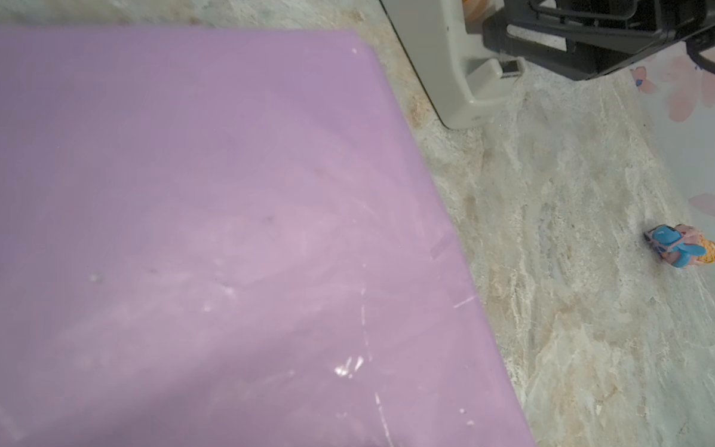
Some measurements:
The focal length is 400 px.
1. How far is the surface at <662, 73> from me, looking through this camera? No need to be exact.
Along the camera's viewing axis, the surface at <662, 73> is 48cm out.
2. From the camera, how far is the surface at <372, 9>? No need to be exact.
The surface at <372, 9> sits 26cm from the camera.
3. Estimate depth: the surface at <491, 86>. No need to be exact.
The depth of the surface at <491, 86> is 24cm.
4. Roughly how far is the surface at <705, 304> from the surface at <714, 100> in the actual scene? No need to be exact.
The distance of the surface at <705, 304> from the surface at <714, 100> is about 24cm.
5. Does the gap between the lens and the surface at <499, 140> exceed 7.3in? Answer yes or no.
Yes
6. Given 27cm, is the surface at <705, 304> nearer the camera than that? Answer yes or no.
No
